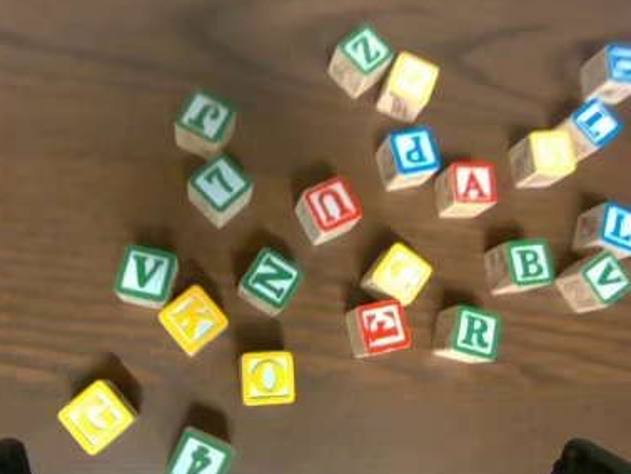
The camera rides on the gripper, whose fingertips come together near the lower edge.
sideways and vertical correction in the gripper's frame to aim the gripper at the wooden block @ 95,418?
105 mm to the left, then 128 mm down
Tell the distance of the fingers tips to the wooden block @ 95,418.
233 mm
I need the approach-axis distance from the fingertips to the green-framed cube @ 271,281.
222 mm
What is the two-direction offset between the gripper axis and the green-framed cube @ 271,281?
10 mm to the left, then 73 mm down
